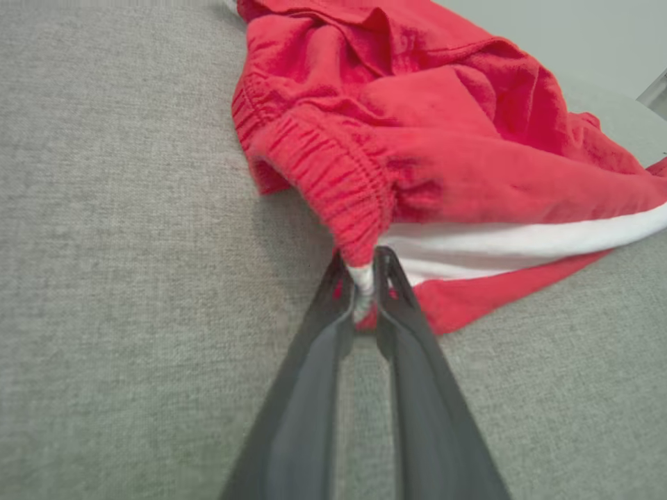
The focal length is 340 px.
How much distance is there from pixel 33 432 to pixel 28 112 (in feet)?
0.368

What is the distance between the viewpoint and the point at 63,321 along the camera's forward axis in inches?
3.73

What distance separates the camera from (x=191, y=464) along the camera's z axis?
88 millimetres

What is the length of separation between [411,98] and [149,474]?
138mm

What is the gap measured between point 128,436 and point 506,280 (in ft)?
0.469

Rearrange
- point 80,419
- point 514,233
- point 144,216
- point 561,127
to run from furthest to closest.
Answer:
point 561,127, point 514,233, point 144,216, point 80,419

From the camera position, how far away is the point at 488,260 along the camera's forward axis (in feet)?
0.446

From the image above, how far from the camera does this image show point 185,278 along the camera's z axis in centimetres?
11.0

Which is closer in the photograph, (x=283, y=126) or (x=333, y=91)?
(x=283, y=126)

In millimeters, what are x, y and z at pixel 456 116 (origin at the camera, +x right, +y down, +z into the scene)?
(47, -51, 125)

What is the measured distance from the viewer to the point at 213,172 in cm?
13.4

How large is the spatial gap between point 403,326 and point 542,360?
0.095 m

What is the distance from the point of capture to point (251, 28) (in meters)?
0.156

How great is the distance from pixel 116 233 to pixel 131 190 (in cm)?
1.8

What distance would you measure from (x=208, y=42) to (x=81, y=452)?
0.630 ft

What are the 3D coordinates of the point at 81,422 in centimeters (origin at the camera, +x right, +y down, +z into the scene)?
(-6.2, 4.3, 8.6)

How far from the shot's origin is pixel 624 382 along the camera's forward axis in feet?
0.460

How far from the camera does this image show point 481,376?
122mm

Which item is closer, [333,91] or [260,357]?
[260,357]

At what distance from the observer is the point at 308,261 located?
0.410 feet

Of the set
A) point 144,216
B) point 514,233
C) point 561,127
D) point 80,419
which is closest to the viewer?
point 80,419

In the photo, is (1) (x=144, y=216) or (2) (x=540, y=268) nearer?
(1) (x=144, y=216)

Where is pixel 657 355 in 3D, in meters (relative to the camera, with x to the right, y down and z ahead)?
(0.161, 0.053, 0.155)
